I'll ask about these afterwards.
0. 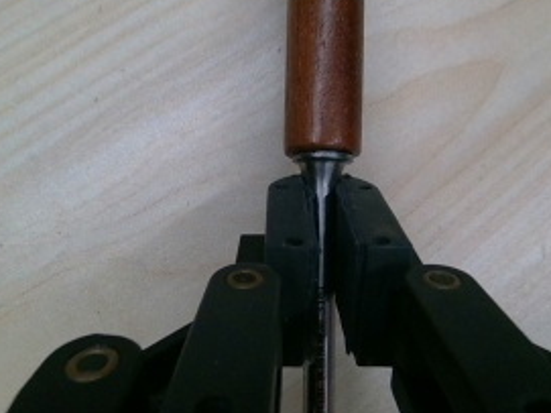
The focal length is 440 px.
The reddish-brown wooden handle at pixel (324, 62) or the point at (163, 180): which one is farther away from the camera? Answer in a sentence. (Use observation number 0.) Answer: Depth comparison of the reddish-brown wooden handle at pixel (324, 62) and the point at (163, 180): the farther is the point at (163, 180).
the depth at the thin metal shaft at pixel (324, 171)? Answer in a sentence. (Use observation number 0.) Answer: The z-distance from the camera to the thin metal shaft at pixel (324, 171) is 96 mm.
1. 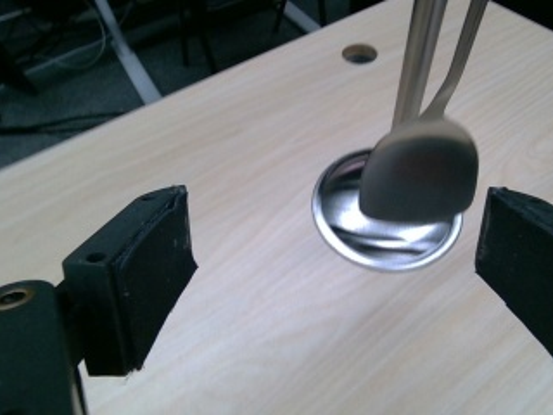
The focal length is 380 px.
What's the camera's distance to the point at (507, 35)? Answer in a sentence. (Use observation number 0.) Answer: The range from the camera to the point at (507, 35) is 128 mm.
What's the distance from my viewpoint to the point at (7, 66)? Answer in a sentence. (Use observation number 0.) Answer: The point at (7, 66) is at a depth of 129 mm.
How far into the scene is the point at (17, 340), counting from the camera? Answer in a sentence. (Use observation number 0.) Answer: The distance between the lens and the point at (17, 340) is 120 mm.
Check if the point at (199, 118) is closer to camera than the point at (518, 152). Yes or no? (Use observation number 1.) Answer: No.
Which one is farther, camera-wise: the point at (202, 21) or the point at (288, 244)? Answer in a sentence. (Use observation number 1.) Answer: Comparing the point at (202, 21) with the point at (288, 244), the object at greater depth is the point at (202, 21).
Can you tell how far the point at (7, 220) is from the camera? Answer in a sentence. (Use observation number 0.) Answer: The photo places the point at (7, 220) at a depth of 124 mm.
